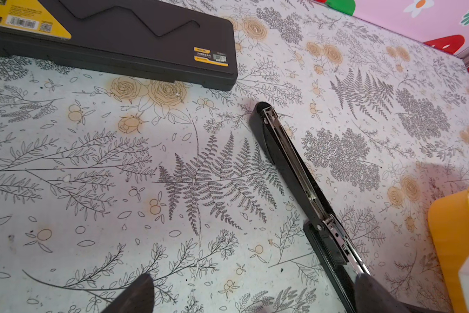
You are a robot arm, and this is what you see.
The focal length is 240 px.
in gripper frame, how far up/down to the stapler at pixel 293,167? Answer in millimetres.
The TCP, moving up or down in the gripper frame to center on the stapler at pixel 293,167, needs to go 44mm down.
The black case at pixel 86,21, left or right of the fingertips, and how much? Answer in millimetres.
About 163mm to the left, I think.
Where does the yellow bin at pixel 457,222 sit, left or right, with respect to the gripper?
Easy: right.
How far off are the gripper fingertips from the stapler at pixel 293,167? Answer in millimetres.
Around 173mm to the stapler at pixel 293,167.
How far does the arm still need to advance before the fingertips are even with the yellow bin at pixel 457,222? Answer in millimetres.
About 166mm.
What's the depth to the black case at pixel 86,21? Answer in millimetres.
229mm.
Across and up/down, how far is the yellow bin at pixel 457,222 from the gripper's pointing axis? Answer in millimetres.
It's 260mm to the right and 122mm down in the gripper's frame.
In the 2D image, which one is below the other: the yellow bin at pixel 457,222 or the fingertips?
In the 2D image, the fingertips are below the yellow bin at pixel 457,222.
